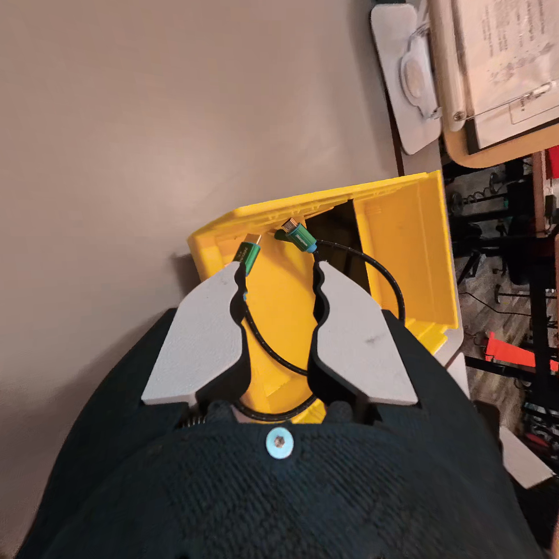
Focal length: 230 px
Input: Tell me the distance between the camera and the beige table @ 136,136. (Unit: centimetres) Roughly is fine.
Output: 20
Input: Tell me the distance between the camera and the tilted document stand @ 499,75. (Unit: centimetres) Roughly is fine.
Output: 29
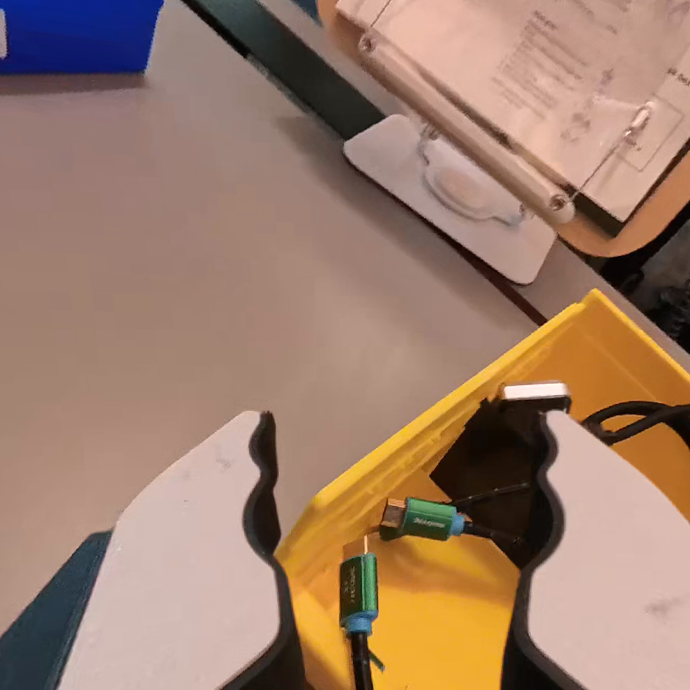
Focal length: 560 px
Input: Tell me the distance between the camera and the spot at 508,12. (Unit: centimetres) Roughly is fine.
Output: 47
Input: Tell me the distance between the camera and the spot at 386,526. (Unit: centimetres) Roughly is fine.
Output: 28
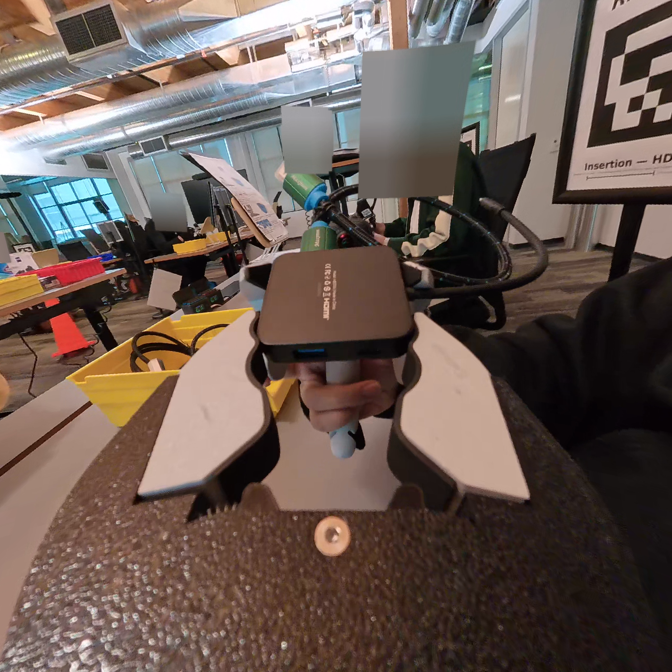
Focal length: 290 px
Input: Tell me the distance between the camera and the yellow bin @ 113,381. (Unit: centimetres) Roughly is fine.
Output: 38
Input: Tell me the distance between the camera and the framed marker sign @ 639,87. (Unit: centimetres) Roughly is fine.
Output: 42
